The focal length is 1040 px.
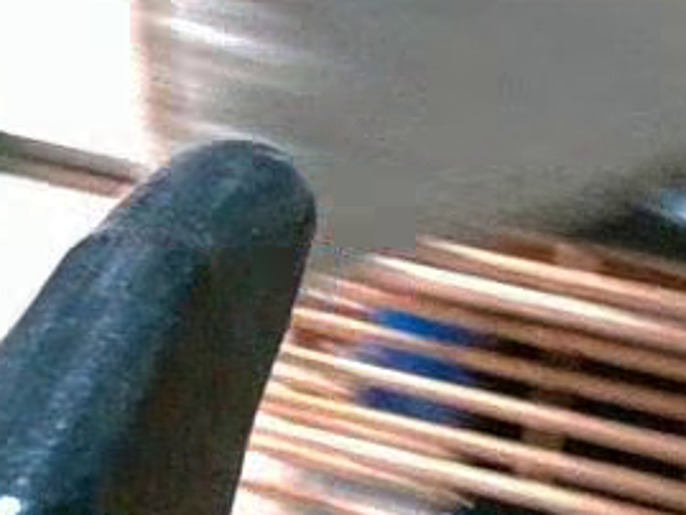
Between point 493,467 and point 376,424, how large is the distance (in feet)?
0.339

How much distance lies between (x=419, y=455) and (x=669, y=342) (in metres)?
0.295

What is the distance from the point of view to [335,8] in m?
0.320

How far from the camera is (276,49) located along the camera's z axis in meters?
0.326

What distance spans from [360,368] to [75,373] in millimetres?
812

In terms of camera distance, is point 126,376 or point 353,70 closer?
point 126,376

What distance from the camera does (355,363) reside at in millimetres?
885

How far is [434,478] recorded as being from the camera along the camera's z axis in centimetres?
86.8

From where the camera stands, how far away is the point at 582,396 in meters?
0.820

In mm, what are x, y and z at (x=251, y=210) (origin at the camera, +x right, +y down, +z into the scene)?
(-7, -4, 87)

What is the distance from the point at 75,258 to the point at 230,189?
1.4cm

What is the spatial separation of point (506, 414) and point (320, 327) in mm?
181

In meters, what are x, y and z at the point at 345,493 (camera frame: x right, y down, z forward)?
(0.006, 0.214, 0.993)

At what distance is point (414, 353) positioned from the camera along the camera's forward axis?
88.3cm

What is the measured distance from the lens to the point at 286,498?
0.999 metres

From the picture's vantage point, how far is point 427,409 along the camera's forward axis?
875mm

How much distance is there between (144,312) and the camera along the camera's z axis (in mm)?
71

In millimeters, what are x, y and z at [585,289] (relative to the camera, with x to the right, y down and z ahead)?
(156, 21, 656)
